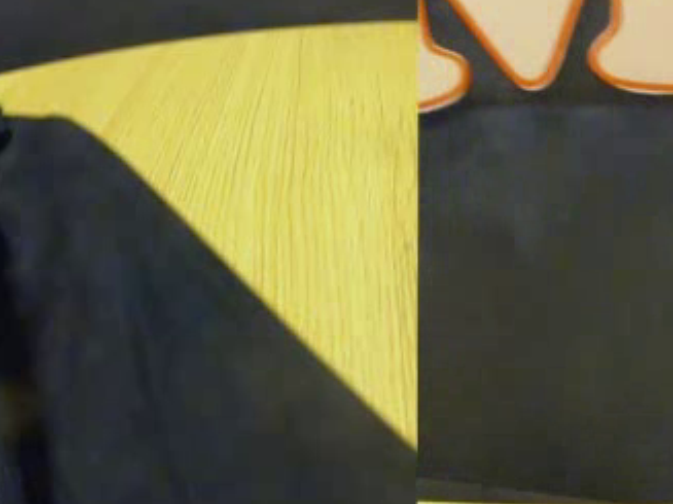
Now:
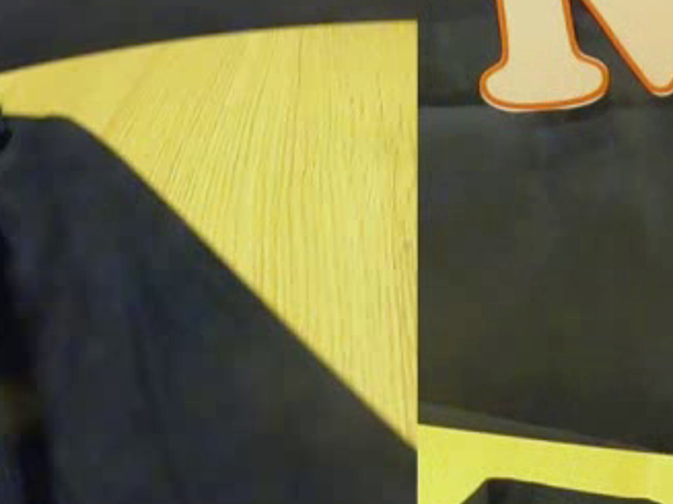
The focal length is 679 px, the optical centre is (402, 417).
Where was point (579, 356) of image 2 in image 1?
[455, 396]
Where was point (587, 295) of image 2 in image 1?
[458, 325]
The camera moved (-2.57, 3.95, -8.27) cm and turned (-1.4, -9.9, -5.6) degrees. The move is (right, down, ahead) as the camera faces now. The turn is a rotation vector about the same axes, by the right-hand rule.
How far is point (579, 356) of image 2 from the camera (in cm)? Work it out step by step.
In image 1: (455, 396)
Lens distortion: too large to triangulate
Estimated depth ≈ 60.5 cm
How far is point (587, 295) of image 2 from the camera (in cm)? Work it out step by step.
In image 1: (458, 325)
Lens distortion: too large to triangulate
Estimated depth ≈ 58.1 cm
